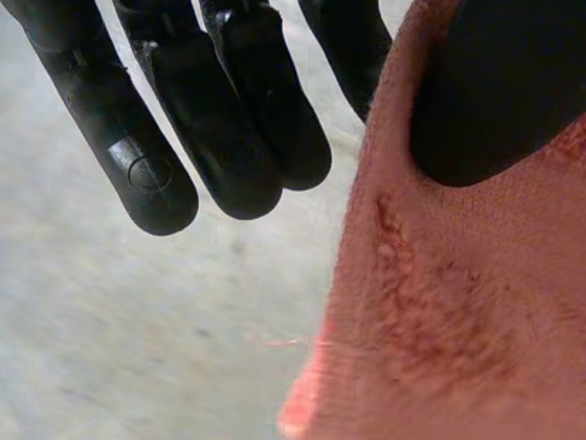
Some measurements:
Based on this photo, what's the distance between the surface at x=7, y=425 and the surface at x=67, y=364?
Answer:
The straight-line distance between the surface at x=7, y=425 and the surface at x=67, y=364 is 10.0 centimetres.
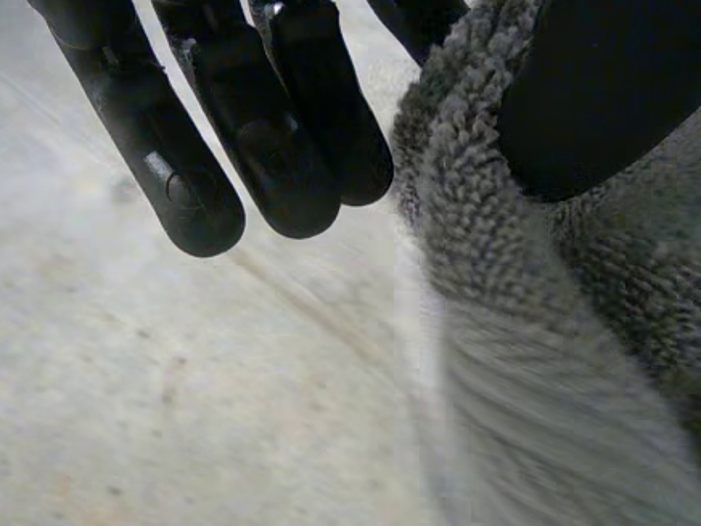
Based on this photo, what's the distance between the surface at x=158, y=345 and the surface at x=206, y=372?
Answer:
The straight-line distance between the surface at x=158, y=345 and the surface at x=206, y=372 is 7.4 centimetres.
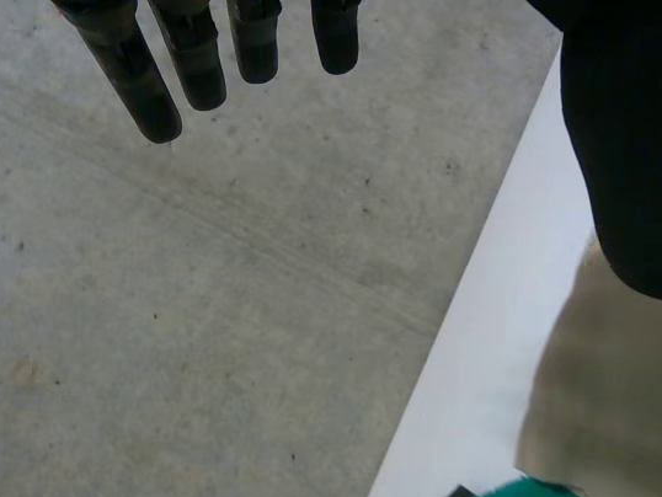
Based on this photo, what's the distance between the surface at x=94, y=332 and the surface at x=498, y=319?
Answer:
The straight-line distance between the surface at x=94, y=332 and the surface at x=498, y=319 is 44.3 centimetres.
